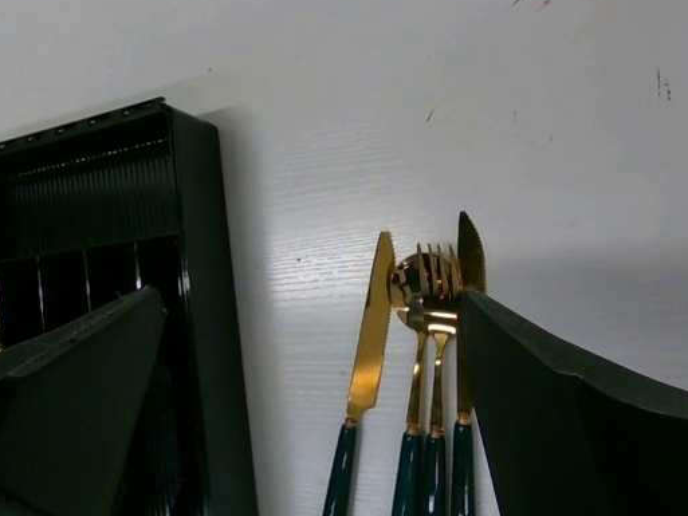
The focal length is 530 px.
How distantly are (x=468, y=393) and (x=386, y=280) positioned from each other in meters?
0.08

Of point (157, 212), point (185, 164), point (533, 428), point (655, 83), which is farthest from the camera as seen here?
point (157, 212)

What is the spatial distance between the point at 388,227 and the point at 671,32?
176 millimetres

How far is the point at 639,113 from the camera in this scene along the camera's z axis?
0.27 metres

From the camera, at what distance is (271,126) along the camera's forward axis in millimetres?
335

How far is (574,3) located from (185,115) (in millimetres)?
227

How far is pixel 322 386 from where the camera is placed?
326mm

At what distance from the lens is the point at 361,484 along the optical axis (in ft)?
1.05

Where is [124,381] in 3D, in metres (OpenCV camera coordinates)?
(-0.052, 0.029, 0.123)

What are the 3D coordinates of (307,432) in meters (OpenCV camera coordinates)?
(-0.023, 0.107, 0.329)

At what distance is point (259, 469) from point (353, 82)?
0.25 meters

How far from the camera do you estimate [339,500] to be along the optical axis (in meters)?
0.32

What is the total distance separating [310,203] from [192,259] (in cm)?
7.9

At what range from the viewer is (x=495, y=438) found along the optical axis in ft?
0.39

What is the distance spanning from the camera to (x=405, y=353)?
30.9 cm

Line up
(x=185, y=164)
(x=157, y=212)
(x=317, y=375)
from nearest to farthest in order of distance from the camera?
(x=185, y=164), (x=317, y=375), (x=157, y=212)

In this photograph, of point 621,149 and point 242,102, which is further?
point 242,102

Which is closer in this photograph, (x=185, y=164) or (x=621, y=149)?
(x=621, y=149)

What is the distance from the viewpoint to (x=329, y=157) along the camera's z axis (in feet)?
1.06

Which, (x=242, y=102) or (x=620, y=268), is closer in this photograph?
(x=620, y=268)

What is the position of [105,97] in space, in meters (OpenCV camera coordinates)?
(-0.177, -0.119, 0.377)

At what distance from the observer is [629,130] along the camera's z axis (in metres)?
0.27

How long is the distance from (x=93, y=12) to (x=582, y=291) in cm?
38.7
